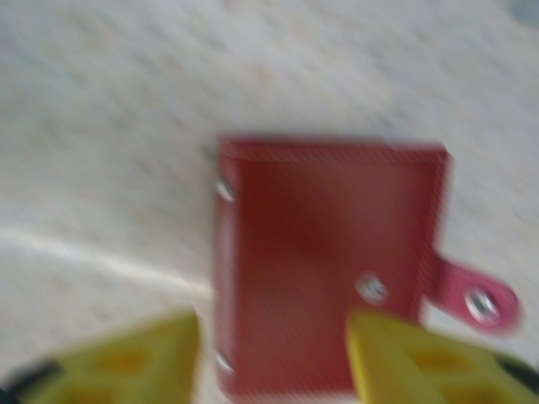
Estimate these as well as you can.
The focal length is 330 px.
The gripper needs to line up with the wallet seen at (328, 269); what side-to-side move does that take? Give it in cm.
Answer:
1.9 cm right
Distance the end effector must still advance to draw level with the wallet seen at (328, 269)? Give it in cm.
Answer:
about 2.8 cm
